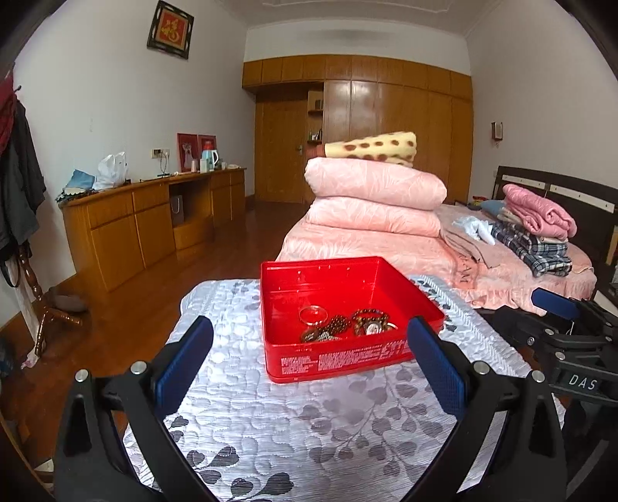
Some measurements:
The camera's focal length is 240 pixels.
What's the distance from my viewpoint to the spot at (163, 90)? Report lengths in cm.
Maybe 162.0cm.
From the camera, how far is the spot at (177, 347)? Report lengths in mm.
The depth is 80mm.
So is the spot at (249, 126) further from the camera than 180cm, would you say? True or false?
True.
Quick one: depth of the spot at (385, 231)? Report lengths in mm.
About 1042mm.
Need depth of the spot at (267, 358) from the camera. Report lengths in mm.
I'd estimate 254mm.
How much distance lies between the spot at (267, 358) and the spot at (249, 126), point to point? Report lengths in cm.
~421.6cm
